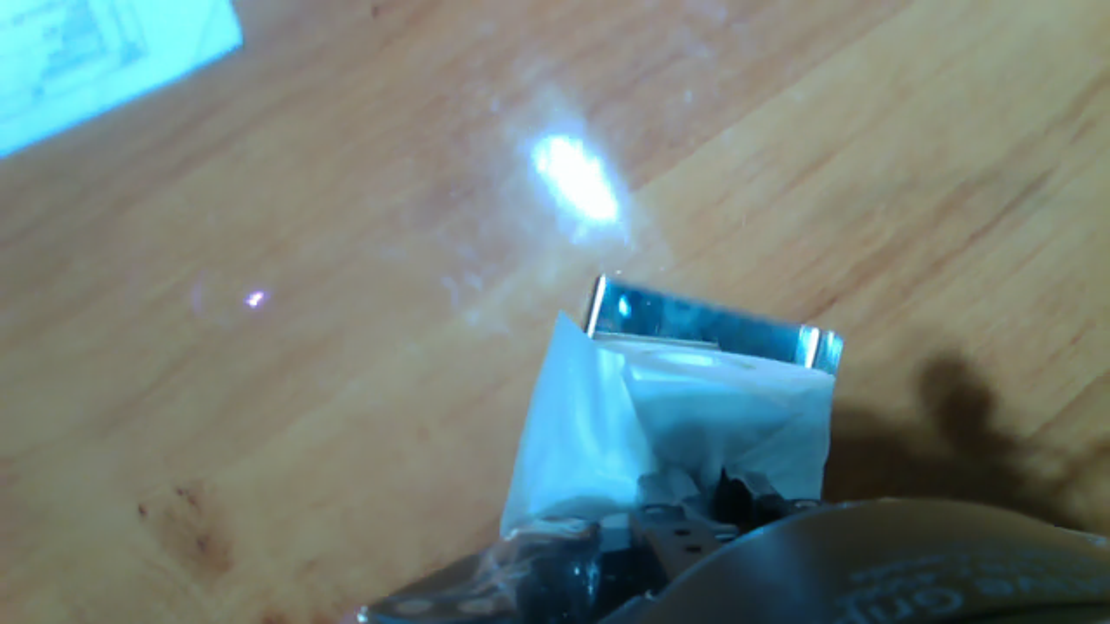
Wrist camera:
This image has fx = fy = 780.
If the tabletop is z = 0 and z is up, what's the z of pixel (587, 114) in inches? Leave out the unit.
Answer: 0.0
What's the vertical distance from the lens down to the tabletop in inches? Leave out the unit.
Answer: 13.0
